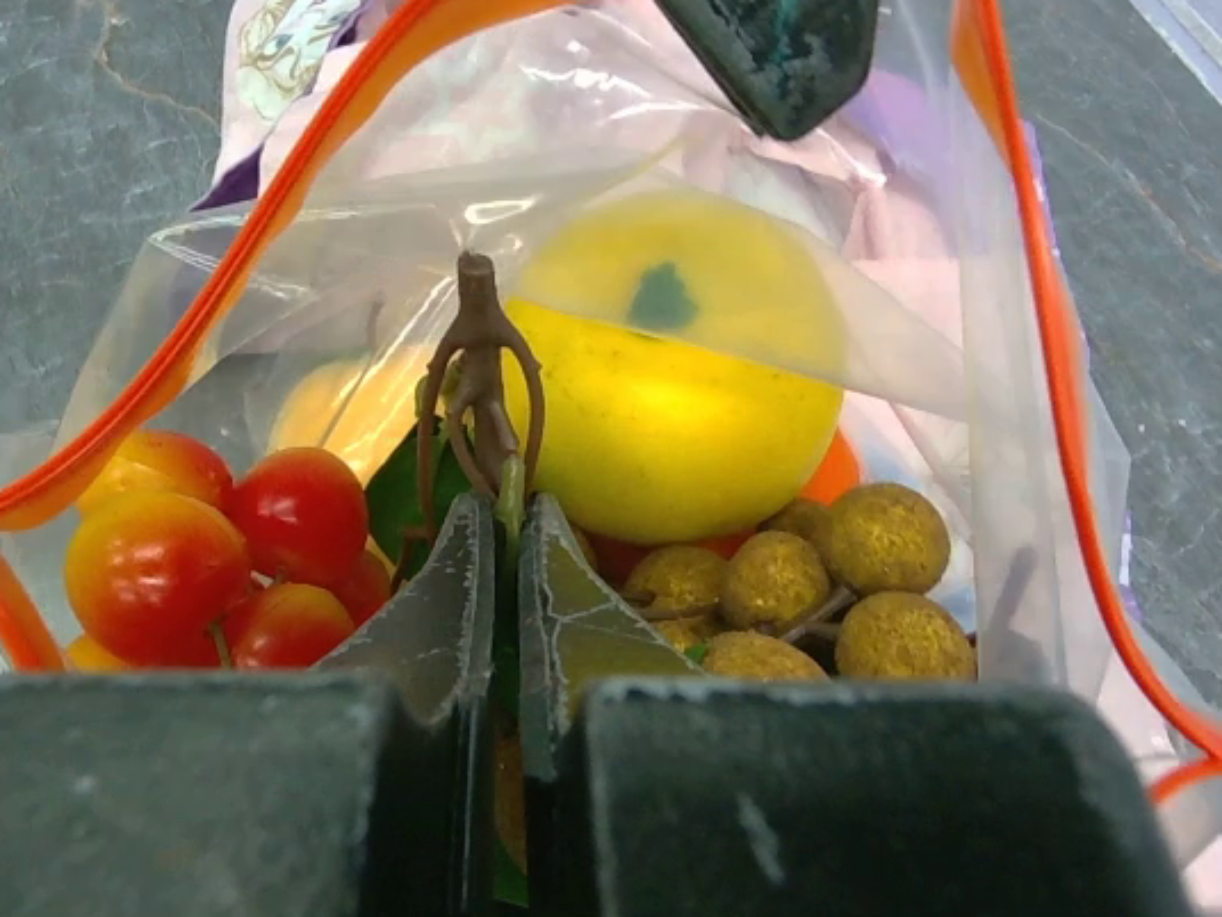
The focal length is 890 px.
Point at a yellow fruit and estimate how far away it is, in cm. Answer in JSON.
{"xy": [675, 441], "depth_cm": 17.2}
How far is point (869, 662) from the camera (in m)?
0.145
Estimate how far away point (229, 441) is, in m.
0.274
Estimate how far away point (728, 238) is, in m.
0.188
